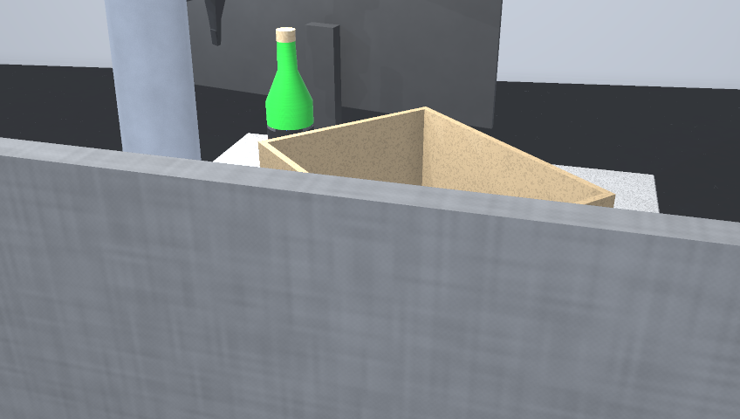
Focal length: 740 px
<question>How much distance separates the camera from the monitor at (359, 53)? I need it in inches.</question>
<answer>~50.0 inches</answer>
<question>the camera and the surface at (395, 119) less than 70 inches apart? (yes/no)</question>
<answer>Yes</answer>
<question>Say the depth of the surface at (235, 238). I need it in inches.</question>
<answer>~13.0 inches</answer>
